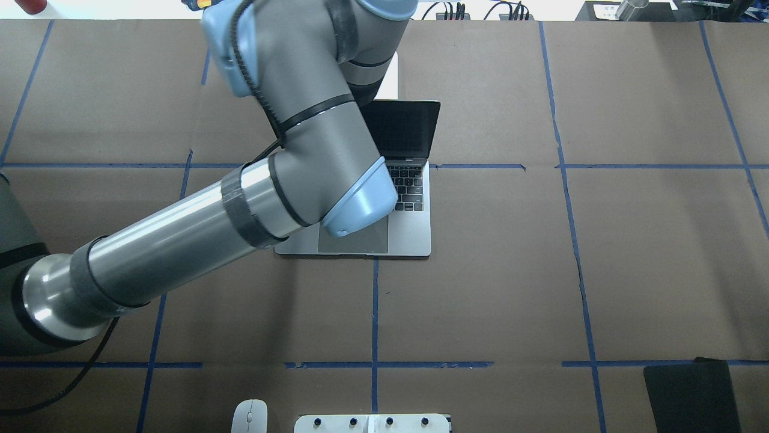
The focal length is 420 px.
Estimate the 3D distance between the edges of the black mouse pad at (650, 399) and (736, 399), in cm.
14.4
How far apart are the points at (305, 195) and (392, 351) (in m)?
0.484
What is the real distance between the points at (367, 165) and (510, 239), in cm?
56.0
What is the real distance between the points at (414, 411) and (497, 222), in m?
0.392
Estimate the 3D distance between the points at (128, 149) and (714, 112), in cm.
130.0
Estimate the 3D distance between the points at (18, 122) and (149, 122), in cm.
29.0
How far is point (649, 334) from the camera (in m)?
0.784
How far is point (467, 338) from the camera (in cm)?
77.4
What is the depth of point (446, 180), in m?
0.886
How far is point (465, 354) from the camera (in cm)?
76.4
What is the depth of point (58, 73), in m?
0.977
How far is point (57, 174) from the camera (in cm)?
88.6
